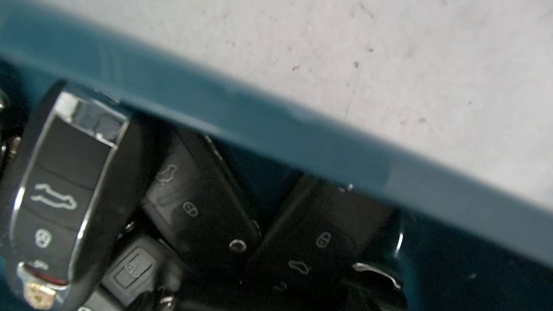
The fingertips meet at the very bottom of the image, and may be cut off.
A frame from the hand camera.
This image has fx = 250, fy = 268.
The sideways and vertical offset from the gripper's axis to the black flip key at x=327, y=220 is 2 centimetres to the right and 4 centimetres up.
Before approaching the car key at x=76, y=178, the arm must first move 4 centimetres to the left and 6 centimetres up.
